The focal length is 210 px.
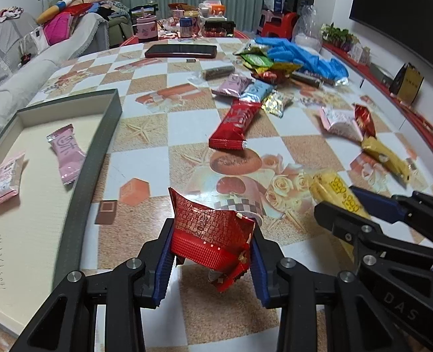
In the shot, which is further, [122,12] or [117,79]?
[122,12]

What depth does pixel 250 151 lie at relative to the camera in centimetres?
21.5

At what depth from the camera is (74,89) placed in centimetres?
30.3

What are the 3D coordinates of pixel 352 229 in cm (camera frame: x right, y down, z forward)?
(8.2, 3.2, 10.1)

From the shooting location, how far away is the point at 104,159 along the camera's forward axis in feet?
0.649

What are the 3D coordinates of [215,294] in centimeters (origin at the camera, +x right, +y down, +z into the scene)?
(0.0, 8.4, 12.7)

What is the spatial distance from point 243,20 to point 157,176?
3367 mm

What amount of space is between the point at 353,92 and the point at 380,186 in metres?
0.273

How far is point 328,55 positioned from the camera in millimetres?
1598

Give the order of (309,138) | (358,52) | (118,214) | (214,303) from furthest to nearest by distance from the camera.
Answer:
(358,52), (309,138), (118,214), (214,303)

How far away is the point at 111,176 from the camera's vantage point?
0.185 metres

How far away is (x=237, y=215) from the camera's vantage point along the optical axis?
10.4cm

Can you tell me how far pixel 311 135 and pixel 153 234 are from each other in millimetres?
219

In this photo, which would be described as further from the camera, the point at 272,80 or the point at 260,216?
the point at 272,80

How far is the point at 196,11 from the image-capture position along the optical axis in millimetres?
819

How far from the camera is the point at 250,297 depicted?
127 millimetres

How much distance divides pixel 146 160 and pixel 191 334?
0.163 meters
